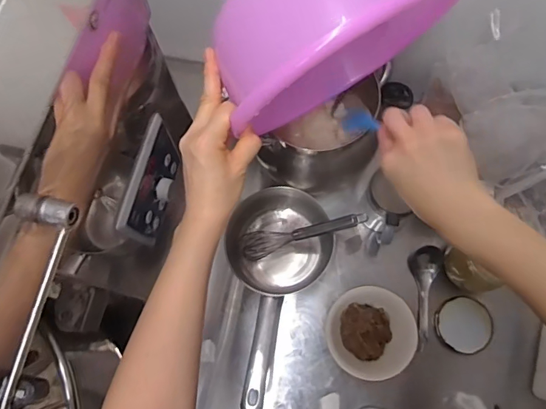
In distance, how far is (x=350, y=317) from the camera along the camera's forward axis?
60.5cm

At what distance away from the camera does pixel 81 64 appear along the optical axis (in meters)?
0.44

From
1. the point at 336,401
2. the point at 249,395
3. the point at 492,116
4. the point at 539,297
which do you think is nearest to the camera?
the point at 539,297

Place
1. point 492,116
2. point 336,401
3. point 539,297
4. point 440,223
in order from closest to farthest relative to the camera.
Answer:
1. point 539,297
2. point 440,223
3. point 492,116
4. point 336,401

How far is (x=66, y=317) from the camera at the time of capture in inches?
16.65

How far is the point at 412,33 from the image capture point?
50.8 cm

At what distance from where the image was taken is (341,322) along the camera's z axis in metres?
0.61

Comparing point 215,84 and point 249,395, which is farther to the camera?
point 249,395

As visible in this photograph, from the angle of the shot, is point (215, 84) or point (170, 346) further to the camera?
point (215, 84)

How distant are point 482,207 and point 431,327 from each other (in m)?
0.34

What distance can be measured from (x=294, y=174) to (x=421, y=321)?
299 mm

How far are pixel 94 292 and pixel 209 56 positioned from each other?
258 millimetres

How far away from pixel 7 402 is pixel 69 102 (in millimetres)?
267

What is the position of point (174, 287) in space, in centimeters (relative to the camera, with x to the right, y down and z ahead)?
(-8.8, 7.4, 39.3)

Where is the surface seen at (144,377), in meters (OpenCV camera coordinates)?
(-0.103, 0.139, 0.353)

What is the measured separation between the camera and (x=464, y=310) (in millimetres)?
651

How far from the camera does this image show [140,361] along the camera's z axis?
14.07 inches

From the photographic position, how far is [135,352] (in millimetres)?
364

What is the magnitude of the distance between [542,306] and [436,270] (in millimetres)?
303

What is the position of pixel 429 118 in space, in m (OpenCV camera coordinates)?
(0.148, -0.081, 0.401)

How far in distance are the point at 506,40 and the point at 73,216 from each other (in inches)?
18.42

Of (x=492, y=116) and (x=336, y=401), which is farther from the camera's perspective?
(x=336, y=401)

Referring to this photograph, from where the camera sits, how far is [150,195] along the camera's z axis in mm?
480
